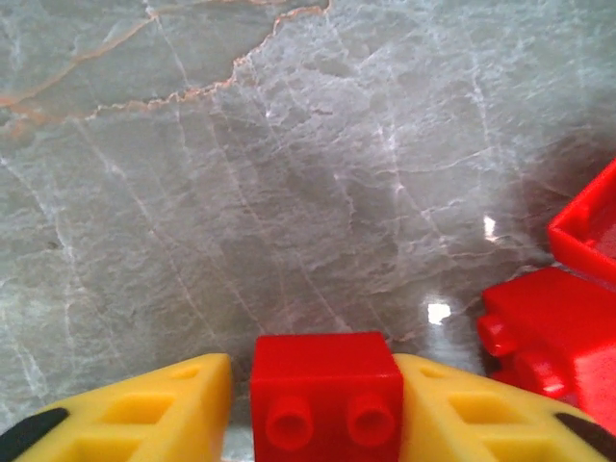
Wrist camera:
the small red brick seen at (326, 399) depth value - 3 in.
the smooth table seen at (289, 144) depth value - 3 in.
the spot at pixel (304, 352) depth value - 3 in.
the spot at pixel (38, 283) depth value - 3 in.
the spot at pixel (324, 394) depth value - 3 in.
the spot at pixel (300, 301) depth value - 4 in.
